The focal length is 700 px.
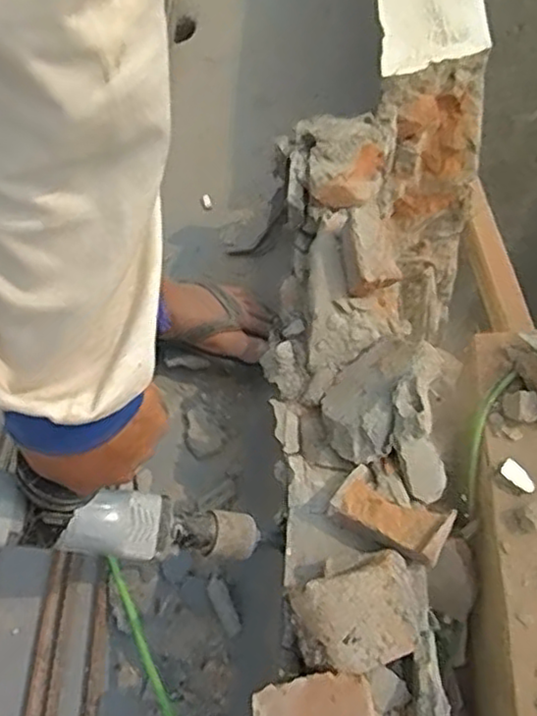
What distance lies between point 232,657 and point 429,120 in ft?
2.19

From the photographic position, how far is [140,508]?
567 millimetres

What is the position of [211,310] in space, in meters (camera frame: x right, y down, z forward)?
(-0.067, -0.056, 0.837)

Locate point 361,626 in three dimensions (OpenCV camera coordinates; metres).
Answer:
(0.071, 0.203, 0.521)

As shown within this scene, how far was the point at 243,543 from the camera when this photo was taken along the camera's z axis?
0.62 m

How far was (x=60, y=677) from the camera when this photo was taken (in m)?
0.71

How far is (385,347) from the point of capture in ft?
2.29

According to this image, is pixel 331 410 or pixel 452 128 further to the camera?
pixel 452 128

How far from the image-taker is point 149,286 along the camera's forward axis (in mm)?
351

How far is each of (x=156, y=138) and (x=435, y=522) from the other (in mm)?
408

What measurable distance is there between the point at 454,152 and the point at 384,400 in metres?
0.42

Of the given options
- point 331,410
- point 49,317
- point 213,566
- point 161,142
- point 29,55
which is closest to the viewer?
point 29,55

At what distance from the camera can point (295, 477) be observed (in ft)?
2.10

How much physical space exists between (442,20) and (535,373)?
0.45m

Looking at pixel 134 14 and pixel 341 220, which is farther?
pixel 341 220

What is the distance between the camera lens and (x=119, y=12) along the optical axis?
23.1cm

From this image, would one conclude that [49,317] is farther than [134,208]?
Yes

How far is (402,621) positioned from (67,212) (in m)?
0.39

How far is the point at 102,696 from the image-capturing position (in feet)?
2.28

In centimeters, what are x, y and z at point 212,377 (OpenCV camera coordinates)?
(-7.0, 2.5, 88.2)

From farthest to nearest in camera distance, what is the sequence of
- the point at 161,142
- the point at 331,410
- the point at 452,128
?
1. the point at 452,128
2. the point at 331,410
3. the point at 161,142

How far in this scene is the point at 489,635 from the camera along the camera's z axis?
81.2 cm

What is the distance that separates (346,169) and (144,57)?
0.56 m
